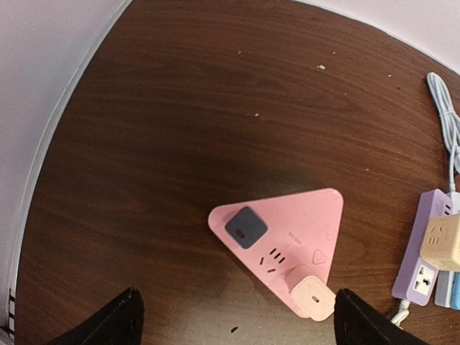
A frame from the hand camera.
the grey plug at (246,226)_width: 0.03 m
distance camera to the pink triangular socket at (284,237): 0.22 m
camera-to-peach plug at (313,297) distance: 0.18 m
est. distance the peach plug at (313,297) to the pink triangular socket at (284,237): 0.07 m
